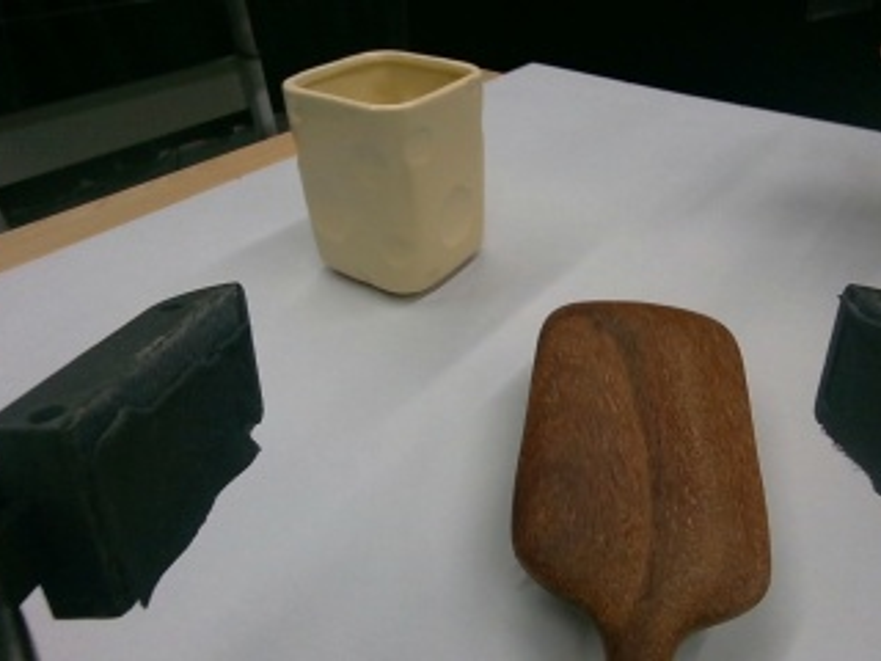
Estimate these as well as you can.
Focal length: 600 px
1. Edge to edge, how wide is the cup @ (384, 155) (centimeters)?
about 9.6 centimeters
